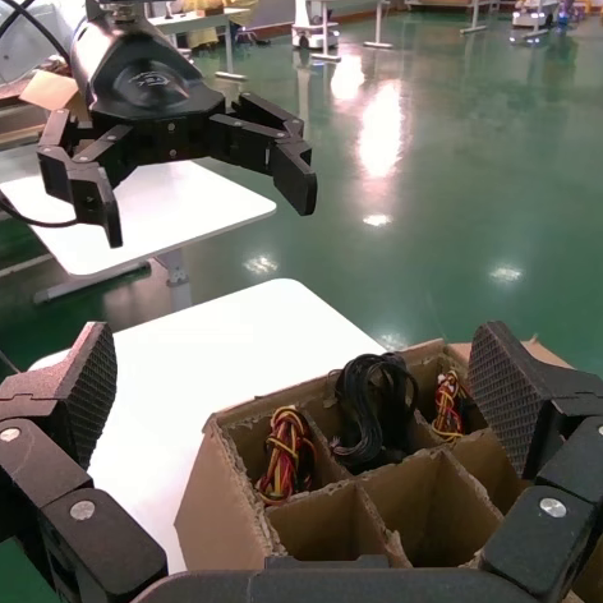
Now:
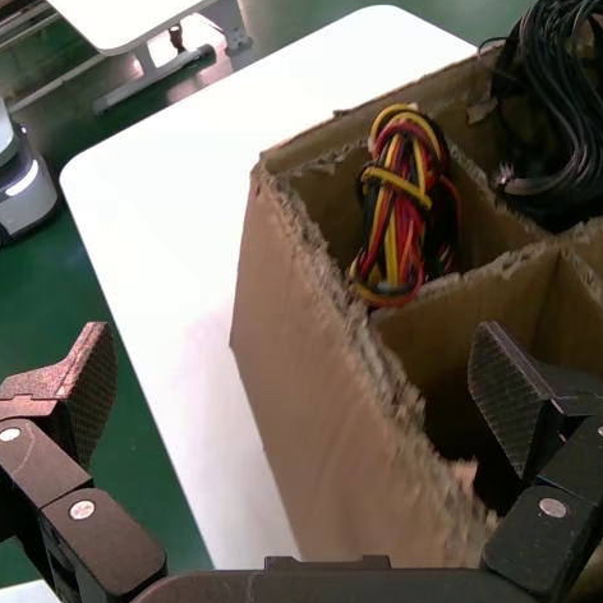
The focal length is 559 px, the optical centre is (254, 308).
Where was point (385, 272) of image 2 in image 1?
[274, 487]
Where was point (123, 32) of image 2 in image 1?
[91, 264]
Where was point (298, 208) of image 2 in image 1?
[232, 448]
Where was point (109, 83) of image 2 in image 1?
[52, 278]
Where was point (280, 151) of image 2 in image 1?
[224, 414]
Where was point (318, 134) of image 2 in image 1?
[245, 407]
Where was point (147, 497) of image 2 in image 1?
out of view
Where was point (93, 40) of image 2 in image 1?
[66, 266]
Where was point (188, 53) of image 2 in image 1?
[126, 265]
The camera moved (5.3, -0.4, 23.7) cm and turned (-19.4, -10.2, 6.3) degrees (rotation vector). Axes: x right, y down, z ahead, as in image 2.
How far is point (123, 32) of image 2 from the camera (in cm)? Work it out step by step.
Same point in image 1: (91, 264)
Lens distortion: small
With the camera's turn undone = (91, 264) rotated by (19.4, 10.2, -6.3) degrees = (172, 80)
Parallax in x = 172 - 123 = 49 px
Pixels from centre = 172 - 254 = -82 px
Depth = (focal length × move right - pixels from centre × move ahead) / parallax = (559 × 5.3 - (-82) × 23.7) / 49 = (2962.7 - (-1943.4)) / 49 = 4906.1 / 49 = 100.1 cm
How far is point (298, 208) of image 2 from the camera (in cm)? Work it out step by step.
Same point in image 1: (232, 448)
Lens distortion: small
With the camera's turn undone = (232, 448) rotated by (19.4, 10.2, -6.3) degrees = (337, 252)
Parallax in y = 252 - 208 = 44 px
Pixels from centre = 252 - 308 = -56 px
Depth = (focal length × move down - pixels from centre × move ahead) / parallax = (559 × (-0.4) - (-56) × 23.7) / 44 = (-223.6 - (-1327.2)) / 44 = 1103.6 / 44 = 25.1 cm
